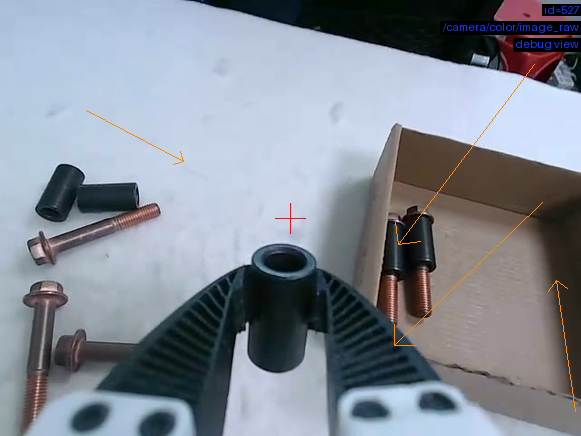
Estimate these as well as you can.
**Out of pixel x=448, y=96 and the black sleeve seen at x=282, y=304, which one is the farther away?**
pixel x=448, y=96

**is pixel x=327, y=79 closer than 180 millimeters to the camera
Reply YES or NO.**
NO

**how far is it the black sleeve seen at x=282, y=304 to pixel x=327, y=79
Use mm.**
304

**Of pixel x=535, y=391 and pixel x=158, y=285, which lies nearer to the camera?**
pixel x=535, y=391

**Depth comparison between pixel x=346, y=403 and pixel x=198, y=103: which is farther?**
pixel x=198, y=103

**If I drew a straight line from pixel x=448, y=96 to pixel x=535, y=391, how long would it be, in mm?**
279

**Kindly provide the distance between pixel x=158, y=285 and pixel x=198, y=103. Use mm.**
169

